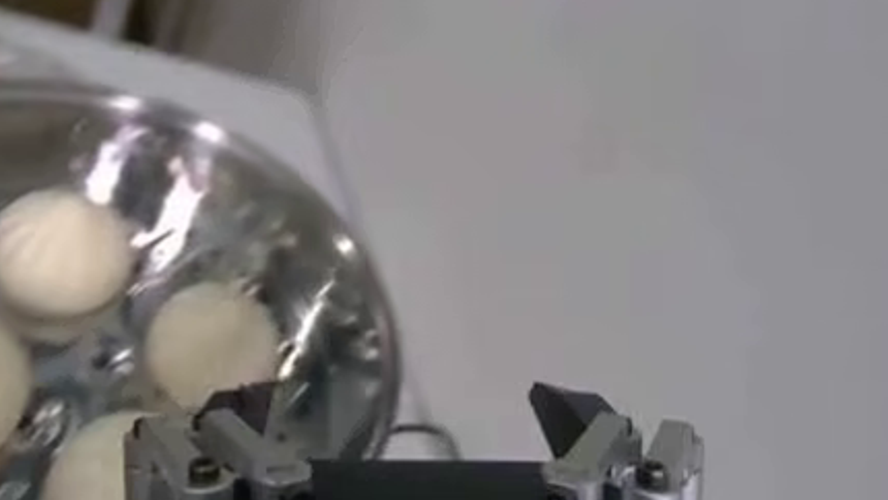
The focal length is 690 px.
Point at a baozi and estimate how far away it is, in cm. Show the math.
Position in the image: (60, 253)
Opposite edges: (30, 317), (86, 197)
Size in the image = sqrt((86 - 30)^2 + (317 - 197)^2) = 132 px
Real size: about 7.2 cm
Depth = focal length * real size / size in the image = 690 * 7.2 / 132 = 37.6 cm
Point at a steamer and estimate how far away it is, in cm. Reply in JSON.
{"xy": [325, 246], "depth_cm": 43.0}
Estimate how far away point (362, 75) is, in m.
0.893
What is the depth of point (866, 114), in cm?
37.5
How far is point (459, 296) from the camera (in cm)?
66.1
